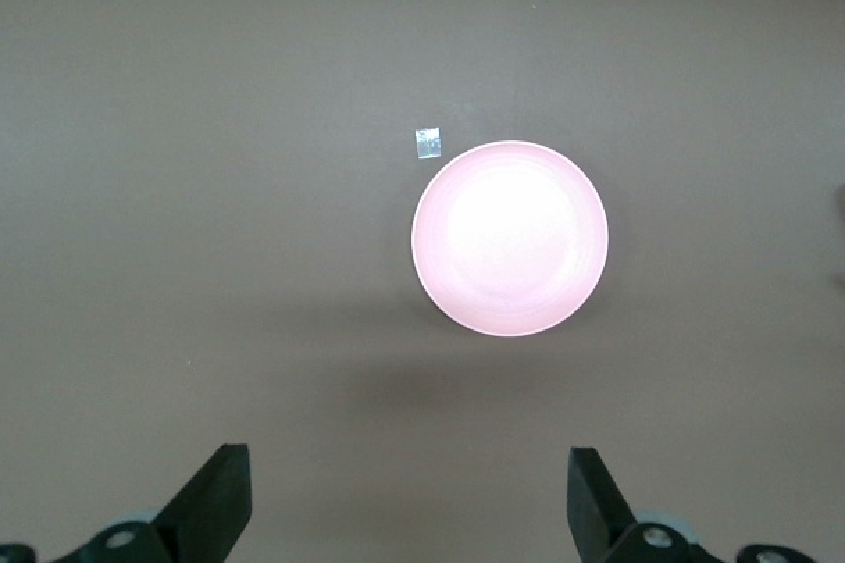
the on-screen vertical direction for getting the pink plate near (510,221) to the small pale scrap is up
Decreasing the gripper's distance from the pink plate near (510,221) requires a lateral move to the right.
